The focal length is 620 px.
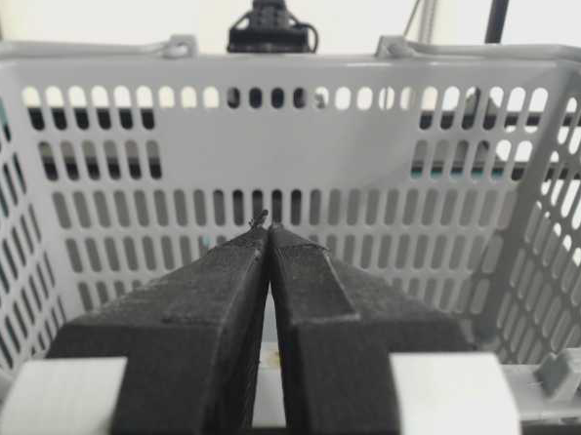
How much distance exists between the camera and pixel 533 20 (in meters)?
1.095

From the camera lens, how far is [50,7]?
0.962 m

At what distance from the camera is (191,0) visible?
0.959 metres

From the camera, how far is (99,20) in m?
0.975

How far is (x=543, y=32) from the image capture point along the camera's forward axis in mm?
1109

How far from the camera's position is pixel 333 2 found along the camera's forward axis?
982mm

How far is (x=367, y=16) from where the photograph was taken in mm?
998

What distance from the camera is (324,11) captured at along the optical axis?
38.92 inches

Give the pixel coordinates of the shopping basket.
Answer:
[303,76]
